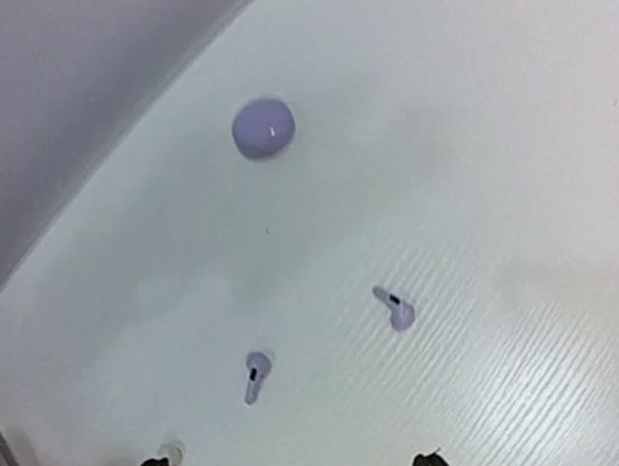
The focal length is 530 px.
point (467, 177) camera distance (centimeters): 34
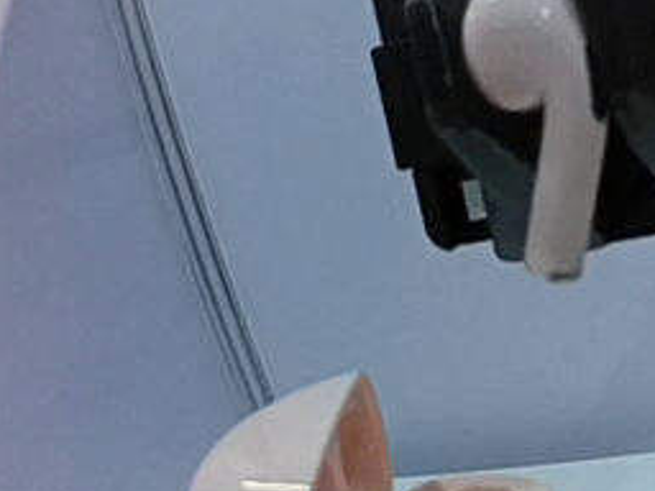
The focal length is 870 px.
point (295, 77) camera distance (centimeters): 100
